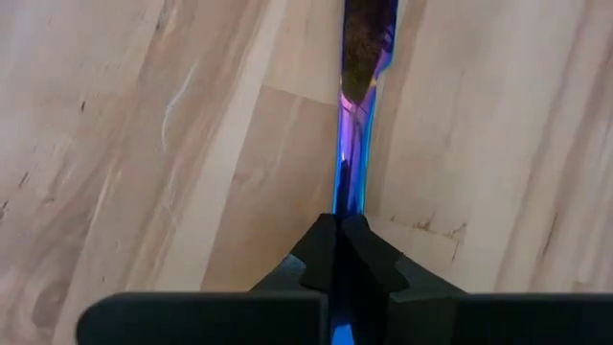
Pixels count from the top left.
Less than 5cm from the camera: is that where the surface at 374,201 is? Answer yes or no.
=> no
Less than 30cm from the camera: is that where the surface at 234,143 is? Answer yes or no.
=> yes
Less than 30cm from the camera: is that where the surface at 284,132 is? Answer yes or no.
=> yes
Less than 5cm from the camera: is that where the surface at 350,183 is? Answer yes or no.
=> no
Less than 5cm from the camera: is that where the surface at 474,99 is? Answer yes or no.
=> no
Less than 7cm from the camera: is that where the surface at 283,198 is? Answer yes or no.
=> no
